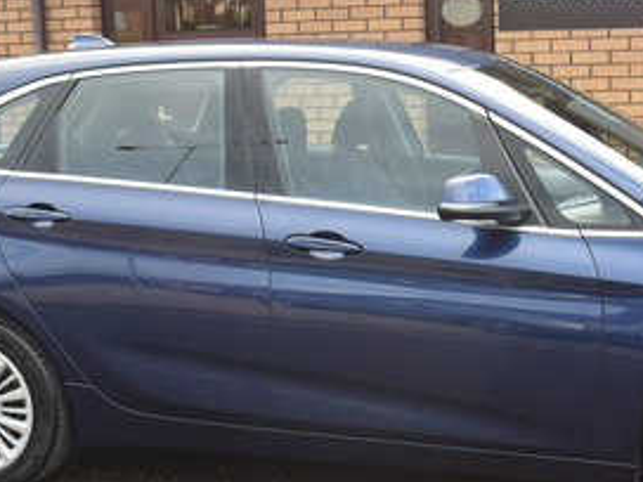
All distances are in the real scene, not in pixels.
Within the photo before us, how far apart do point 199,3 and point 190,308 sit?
5256mm

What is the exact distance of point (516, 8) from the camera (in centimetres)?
770

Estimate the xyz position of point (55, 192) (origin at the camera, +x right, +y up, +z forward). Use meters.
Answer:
(-0.99, 0.18, 4.28)

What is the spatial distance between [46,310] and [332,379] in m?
1.13

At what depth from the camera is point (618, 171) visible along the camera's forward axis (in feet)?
11.9

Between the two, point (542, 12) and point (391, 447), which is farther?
point (542, 12)

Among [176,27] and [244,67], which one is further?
[176,27]

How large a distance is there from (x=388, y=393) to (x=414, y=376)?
0.12 m

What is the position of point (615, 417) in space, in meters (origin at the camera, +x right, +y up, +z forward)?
(0.96, -0.57, 3.54)

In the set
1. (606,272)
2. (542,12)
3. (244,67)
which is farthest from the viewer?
(542,12)

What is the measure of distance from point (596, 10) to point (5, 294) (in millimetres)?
4800

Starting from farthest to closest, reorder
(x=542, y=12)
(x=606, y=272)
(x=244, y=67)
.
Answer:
1. (x=542, y=12)
2. (x=244, y=67)
3. (x=606, y=272)

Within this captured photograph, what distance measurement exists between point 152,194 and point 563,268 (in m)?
1.54

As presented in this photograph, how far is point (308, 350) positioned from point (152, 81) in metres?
1.23

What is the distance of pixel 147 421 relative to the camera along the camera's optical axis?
4.20m

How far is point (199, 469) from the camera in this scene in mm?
4680

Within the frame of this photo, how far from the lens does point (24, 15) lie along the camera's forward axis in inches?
361

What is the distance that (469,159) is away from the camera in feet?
12.5

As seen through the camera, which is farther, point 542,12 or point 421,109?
point 542,12

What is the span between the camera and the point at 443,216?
3636mm

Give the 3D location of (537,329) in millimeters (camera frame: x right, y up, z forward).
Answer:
(702, -288, 3559)

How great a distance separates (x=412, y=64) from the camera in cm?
397

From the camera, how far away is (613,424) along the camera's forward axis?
355 cm
